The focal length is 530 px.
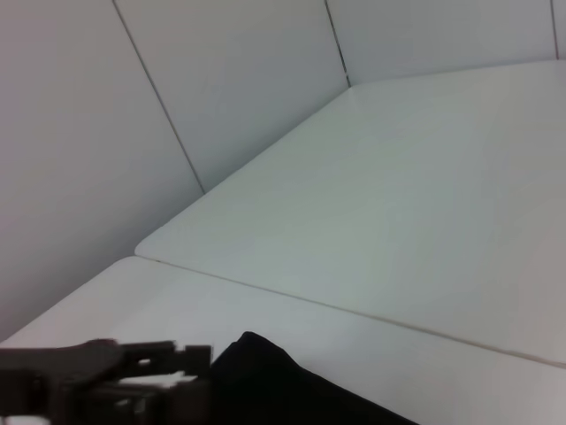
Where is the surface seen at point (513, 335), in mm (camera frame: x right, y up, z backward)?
(163, -87, -391)

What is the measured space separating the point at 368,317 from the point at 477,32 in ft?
1.97

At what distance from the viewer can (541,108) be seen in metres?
0.70

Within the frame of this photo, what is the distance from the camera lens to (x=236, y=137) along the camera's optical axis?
36.52 inches

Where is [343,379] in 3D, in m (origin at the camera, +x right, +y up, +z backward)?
(0.042, -0.126, -0.409)

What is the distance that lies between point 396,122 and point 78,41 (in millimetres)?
474

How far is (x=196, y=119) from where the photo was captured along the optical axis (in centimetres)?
87.0

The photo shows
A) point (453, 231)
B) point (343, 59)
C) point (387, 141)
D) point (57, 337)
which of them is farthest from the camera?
point (343, 59)

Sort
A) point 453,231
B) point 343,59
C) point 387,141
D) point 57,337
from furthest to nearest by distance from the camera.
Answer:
point 343,59 > point 387,141 > point 57,337 > point 453,231

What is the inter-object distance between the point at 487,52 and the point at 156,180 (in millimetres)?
569

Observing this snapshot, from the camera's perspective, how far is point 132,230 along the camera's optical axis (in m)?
0.83

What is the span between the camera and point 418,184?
638 mm

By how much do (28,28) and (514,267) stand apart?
2.095ft

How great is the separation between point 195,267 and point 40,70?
13.23 inches

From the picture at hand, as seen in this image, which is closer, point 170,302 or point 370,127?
point 170,302

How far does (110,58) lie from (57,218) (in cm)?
23.7

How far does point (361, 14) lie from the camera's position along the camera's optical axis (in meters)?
0.97

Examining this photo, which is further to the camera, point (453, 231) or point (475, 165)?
point (475, 165)

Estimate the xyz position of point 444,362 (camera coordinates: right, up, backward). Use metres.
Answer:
(0.113, -0.107, -0.390)

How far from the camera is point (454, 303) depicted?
0.44 m

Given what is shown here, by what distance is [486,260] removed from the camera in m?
0.47

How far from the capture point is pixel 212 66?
87.1 centimetres

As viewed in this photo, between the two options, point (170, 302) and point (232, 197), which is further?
point (232, 197)
